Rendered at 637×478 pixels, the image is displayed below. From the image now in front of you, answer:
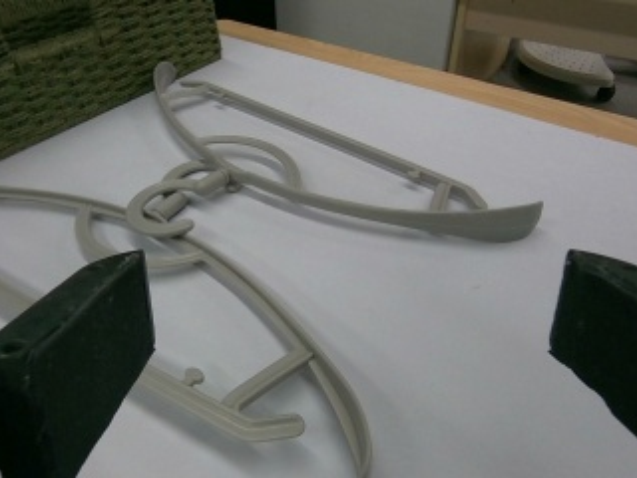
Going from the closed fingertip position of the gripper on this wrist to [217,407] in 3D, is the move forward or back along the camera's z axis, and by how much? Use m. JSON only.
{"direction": "forward", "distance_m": 0.083}

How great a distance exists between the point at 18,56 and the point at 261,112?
215mm

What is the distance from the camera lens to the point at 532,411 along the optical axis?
0.207 m

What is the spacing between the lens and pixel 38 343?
0.059 metres

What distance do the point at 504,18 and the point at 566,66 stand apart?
17.69 inches

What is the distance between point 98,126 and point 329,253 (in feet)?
0.962

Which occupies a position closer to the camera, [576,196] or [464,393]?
[464,393]

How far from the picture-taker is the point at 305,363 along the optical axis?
217mm

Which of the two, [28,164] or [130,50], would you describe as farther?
[130,50]

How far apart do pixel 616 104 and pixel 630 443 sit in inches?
68.24

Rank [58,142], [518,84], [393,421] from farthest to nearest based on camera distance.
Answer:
[518,84] → [58,142] → [393,421]

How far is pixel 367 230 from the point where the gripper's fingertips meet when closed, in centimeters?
19.2

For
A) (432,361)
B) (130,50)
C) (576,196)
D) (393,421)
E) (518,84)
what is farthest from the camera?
(518,84)

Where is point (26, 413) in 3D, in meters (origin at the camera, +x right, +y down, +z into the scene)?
(-0.040, 0.024, 0.058)

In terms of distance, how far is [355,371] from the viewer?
225 millimetres

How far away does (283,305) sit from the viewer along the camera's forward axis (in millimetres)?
257

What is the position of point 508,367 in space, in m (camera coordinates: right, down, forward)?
(0.098, 0.066, 0.223)

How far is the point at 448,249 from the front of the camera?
285 millimetres

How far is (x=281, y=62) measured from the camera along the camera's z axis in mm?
518

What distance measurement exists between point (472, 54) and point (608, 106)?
0.517m

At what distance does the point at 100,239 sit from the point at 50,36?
0.716ft

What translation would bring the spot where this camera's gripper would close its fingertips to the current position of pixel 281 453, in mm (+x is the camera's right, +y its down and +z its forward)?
(-24, 89, 84)

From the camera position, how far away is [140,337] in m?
0.085

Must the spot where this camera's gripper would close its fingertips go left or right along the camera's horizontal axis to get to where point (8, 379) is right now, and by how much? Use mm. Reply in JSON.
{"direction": "left", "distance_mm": 49}

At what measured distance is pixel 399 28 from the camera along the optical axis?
146.8cm

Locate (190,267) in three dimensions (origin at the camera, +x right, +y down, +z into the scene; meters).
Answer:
(-0.084, 0.019, 0.282)
